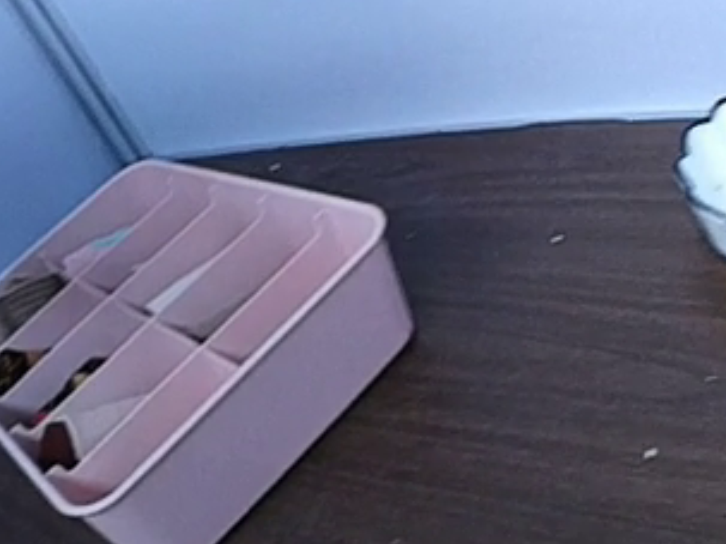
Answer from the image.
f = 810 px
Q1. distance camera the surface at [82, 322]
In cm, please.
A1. The camera is 53.2 centimeters from the surface at [82, 322].

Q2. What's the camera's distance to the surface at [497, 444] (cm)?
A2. Maybe 41.2 centimeters.

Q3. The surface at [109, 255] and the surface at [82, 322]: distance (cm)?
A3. I'd say 7.8 centimeters.

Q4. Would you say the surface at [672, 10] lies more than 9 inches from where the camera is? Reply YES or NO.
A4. YES

